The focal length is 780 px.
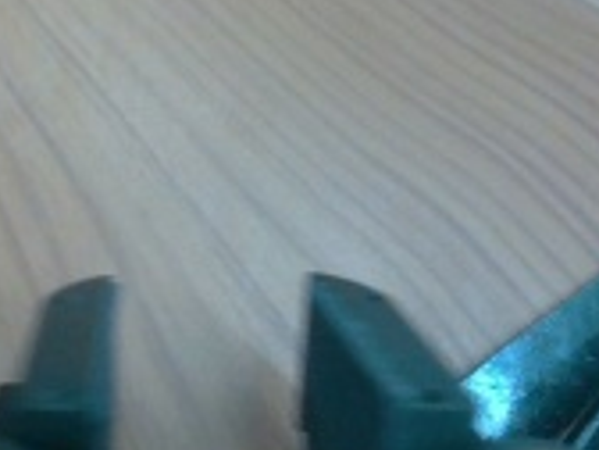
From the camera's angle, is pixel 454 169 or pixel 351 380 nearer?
pixel 351 380

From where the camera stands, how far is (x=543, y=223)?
0.146m

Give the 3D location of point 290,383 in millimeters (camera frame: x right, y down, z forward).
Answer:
(-2, 27, 132)

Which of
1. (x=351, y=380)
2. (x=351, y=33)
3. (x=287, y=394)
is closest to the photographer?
(x=351, y=380)

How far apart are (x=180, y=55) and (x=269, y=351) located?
0.060m

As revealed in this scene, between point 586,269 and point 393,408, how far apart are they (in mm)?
79

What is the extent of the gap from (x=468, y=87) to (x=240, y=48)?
4.3cm

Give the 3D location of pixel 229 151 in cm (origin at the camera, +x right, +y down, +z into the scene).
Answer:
(-1.3, -1.3, 14.6)

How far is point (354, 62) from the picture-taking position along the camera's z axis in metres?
0.154

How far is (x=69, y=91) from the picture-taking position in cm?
14.7

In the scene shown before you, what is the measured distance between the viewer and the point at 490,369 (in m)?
0.135

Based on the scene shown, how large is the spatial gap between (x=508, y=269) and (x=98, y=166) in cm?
7.5

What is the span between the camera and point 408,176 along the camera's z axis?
14.7cm

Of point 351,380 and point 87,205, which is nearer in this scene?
point 351,380

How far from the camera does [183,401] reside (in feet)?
0.425

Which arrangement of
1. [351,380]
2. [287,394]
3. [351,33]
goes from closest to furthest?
[351,380] → [287,394] → [351,33]

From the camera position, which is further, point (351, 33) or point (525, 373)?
point (351, 33)

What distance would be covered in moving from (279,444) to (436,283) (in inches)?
1.53

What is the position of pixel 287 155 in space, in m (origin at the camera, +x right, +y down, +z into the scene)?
(-0.003, -0.013, 0.147)

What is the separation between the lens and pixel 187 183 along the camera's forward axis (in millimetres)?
143

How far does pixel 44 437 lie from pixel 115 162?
0.080 meters

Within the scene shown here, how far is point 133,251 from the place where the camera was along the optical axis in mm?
138

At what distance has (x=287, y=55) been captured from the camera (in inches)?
6.05
